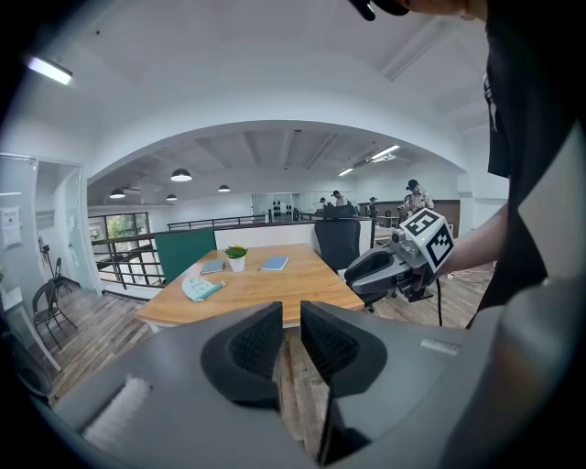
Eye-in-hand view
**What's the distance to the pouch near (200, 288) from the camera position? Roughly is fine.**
59 cm, roughly.

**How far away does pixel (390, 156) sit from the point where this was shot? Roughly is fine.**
It's roughly 339 cm from the lens.

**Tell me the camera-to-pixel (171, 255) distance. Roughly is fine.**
118 cm or so.

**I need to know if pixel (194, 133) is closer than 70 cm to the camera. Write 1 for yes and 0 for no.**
0

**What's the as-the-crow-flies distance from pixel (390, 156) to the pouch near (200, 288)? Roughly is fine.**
Close to 515 cm.

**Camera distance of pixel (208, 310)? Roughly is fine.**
It's roughly 47 cm from the lens.

